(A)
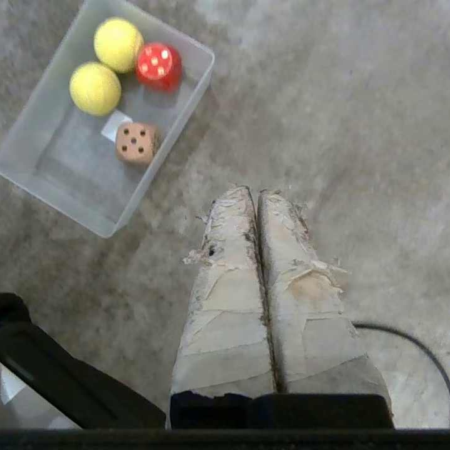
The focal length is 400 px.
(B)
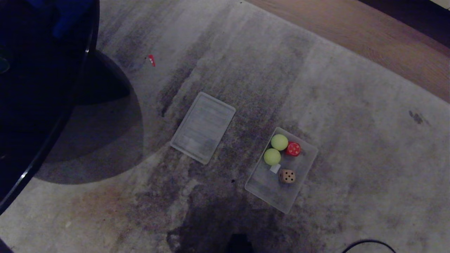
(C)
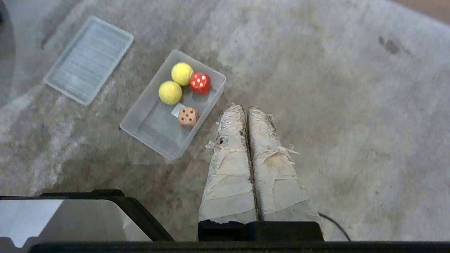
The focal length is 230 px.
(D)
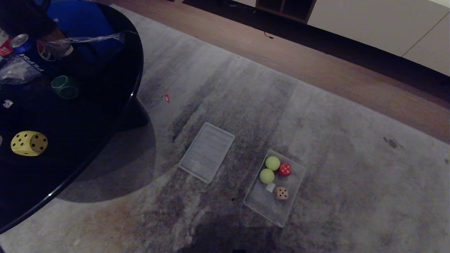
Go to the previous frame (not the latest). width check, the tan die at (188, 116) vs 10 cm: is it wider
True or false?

False

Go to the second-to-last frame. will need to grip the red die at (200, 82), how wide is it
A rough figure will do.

I'd say 6 cm.

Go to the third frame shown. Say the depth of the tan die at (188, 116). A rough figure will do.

62 cm, roughly.

